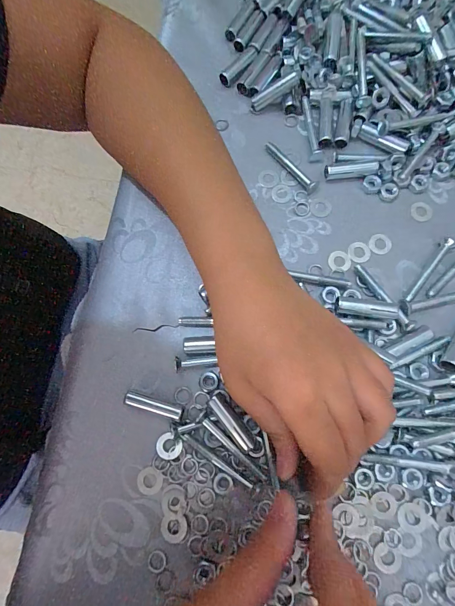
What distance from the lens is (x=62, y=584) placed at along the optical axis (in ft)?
0.649

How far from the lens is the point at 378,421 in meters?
0.174

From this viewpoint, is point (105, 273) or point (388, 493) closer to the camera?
point (388, 493)

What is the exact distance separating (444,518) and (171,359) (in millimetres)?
196

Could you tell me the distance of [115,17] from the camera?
9.04 inches

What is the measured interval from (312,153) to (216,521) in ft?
0.896

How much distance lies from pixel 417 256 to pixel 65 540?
11.95 inches

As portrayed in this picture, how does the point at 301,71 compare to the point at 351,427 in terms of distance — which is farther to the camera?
the point at 301,71

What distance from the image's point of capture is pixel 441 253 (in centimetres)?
23.8

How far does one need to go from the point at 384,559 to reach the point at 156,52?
0.368 metres

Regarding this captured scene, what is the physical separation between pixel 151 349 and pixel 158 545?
12.0 centimetres

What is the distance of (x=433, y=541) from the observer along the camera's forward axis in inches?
7.80

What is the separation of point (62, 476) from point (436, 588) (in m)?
0.236

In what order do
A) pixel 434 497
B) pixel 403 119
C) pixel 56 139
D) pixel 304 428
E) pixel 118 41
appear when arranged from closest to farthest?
pixel 304 428
pixel 434 497
pixel 118 41
pixel 403 119
pixel 56 139

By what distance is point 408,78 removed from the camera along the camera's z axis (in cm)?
26.0

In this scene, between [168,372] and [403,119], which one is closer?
[168,372]

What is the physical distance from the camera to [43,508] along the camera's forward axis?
0.211 metres

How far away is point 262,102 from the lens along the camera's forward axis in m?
0.275

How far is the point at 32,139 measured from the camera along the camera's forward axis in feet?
3.600

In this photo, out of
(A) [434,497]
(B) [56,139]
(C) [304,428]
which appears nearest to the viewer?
(C) [304,428]

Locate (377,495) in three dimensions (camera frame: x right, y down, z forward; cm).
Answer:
(9.3, 11.9, 20.4)

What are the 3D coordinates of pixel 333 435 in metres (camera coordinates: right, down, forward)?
(0.051, 0.064, 0.159)

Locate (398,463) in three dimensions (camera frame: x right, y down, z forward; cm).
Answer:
(10.4, 9.7, 20.0)
